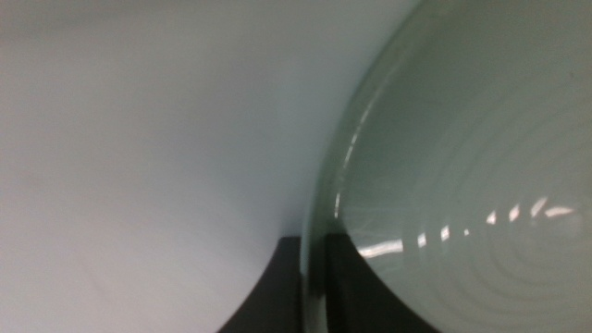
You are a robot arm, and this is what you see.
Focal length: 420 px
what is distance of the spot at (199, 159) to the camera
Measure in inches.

4.0 in

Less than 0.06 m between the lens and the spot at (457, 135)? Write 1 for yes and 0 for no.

0

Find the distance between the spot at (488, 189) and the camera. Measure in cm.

11.5 cm

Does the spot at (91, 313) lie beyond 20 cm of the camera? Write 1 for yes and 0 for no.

0

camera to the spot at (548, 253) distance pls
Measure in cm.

12.6 cm

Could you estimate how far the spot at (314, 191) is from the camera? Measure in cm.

10.9 cm

